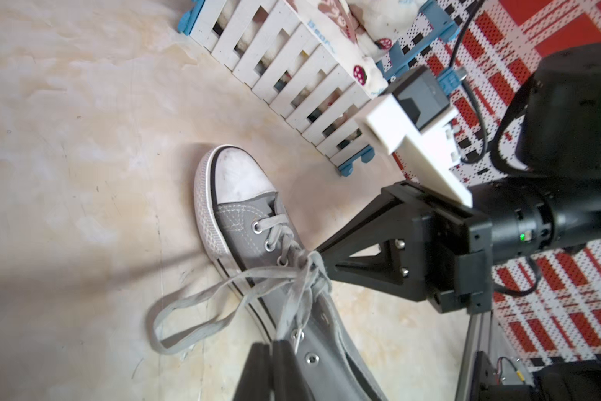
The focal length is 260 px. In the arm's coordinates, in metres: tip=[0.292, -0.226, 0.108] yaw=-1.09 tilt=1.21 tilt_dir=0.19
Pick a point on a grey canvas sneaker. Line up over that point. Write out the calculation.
Grey canvas sneaker: at (270, 272)
Where the gripper would land: (172, 380)
Offset right in the image ≈ 0.039 m
Offset up in the image ≈ 0.060 m
Image right, in the arm's axes = (cos(yaw), sin(yaw)) = (cos(-1.09), sin(-1.09)) = (0.462, -0.887)
Image up, in the arm's axes = (-sin(yaw), cos(yaw)) = (0.887, 0.462)
Move = offset right × image right + offset up × image up = 0.039 × (0.462, -0.887) + 0.060 × (0.887, 0.462) = (0.071, -0.007) m
New position = tip + move = (0.292, -0.226) + (0.071, -0.007) = (0.363, -0.233) m
Length of the move = √(0.071² + (-0.007)²) = 0.071 m
Lined up before the move (within 0.02 m)? 0.071 ≥ 0.02, so no
